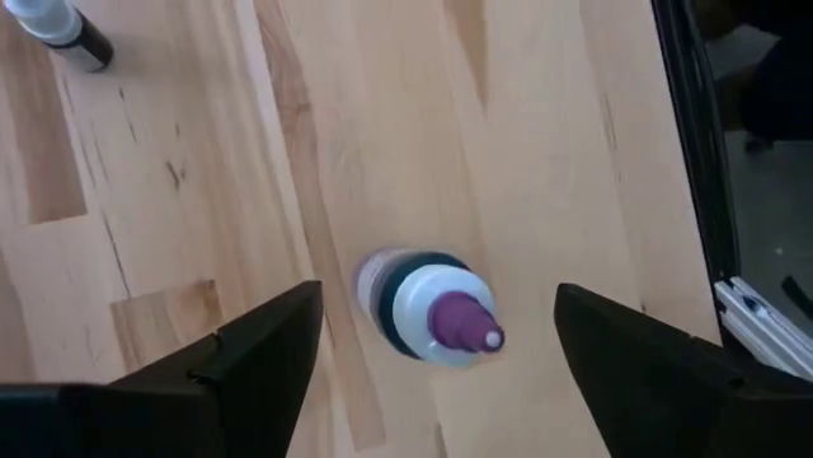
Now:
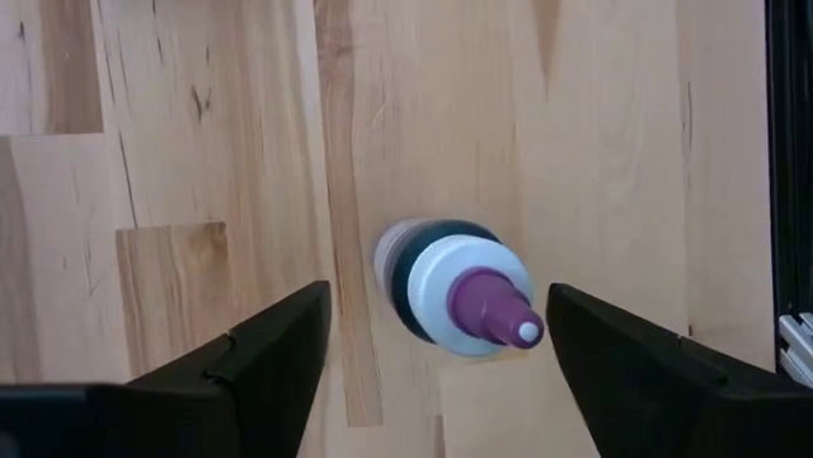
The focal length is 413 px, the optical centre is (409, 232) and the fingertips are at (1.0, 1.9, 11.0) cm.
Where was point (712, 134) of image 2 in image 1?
[631, 134]
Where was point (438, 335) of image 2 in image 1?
[424, 352]
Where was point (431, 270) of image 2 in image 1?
[411, 297]
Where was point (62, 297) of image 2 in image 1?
[66, 375]
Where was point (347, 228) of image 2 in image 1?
[328, 268]
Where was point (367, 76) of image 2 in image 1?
[327, 128]
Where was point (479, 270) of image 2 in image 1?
[451, 293]
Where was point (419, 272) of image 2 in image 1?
[402, 300]
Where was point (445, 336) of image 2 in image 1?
[429, 352]
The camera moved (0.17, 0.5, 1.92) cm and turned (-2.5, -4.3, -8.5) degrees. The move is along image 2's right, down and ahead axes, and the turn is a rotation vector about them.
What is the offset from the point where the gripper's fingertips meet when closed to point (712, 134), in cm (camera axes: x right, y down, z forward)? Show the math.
In image 1: (631, 134)
Lens distortion: small
With the camera's turn undone = (631, 134) rotated by (2.5, 4.3, 8.5) degrees = (690, 148)
Shift in x = 690 - 712 = -22 px
Pixels from centre = 690 - 409 = 281 px
Depth = (focal length · move right - pixels from centre · move ahead) / shift = (413 · 0.17 - 281 · 1.92) / (-22) = (70.21 - 539.52) / (-22) = -469.31 / (-22) = 21.3 cm
Right of the camera ≈ 15.8 cm
Down from the camera ≈ -5.2 cm
Offset = (right, down, depth) - fingertips = (15.8, -5.2, 21.3) - (1.0, 1.9, 11.0) = (14.8, -7.1, 10.3) cm
Between the fingers? no
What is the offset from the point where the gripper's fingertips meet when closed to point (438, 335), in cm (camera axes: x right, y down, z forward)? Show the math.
In image 1: (424, 352)
Lens distortion: small
With the camera's turn undone = (424, 352) rotated by (2.5, 4.3, 8.5) degrees = (438, 336)
Shift in y = 336 - 335 = 1 px, too small to triangulate
Depth by eye ≈ 9.2 cm
Right of the camera = (x - centre x) · depth / focal length = (438 - 409) · 9.2 / 413 = 0.6 cm
Down from the camera = (y - centre y) · depth / focal length = (335 - 232) · 9.2 / 413 = 2.3 cm
Offset = (right, down, depth) - fingertips = (0.6, 2.3, 9.2) - (1.0, 1.9, 11.0) = (-0.4, 0.4, -1.8) cm
Between the fingers? yes
